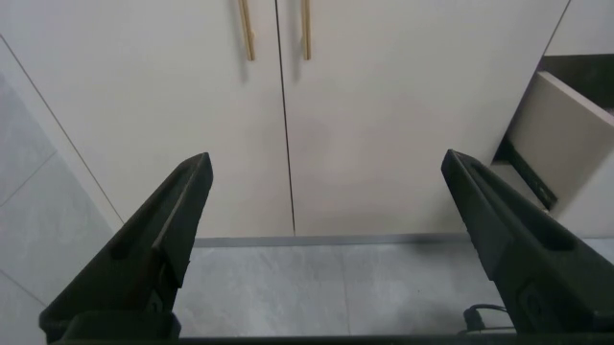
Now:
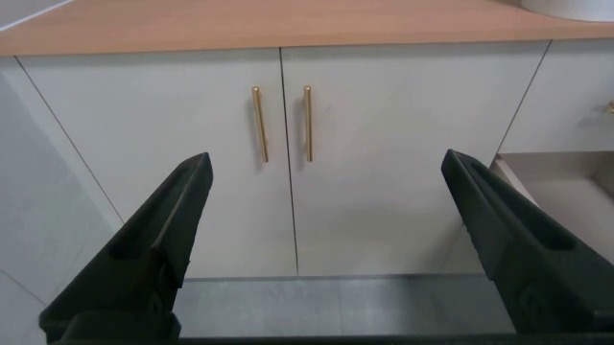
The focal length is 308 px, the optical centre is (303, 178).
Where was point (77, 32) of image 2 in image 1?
out of view
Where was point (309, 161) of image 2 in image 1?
[306, 60]
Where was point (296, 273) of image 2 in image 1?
[293, 233]
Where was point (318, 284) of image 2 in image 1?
[319, 250]
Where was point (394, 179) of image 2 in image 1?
[412, 97]
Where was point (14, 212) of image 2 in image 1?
out of view
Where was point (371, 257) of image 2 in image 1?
[381, 211]
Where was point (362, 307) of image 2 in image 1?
[369, 275]
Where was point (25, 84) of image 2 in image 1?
out of view
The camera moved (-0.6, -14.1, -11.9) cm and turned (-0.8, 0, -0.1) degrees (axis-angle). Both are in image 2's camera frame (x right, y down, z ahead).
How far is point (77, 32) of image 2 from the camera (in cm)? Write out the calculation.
Match in image 1: out of view, so can't triangulate
Depth ≈ 41.5 cm
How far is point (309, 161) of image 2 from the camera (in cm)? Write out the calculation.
Match in image 1: (306, 60)
Lens distortion: small
With the camera's turn undone = (306, 60) rotated by (0.8, 0, 0.1) degrees = (306, 55)
Shift in y = 55 − 161 = -106 px
Pixels from centre = 55 − 178 = -123 px
Depth = (focal length × move down − pixels from centre × move ahead) ÷ shift = (308 × (-14.1) − (-123) × (-11.9)) ÷ (-106) = (-4342.8 − 1463.7) ÷ (-106) = -5806.5 ÷ (-106) = 54.8 cm
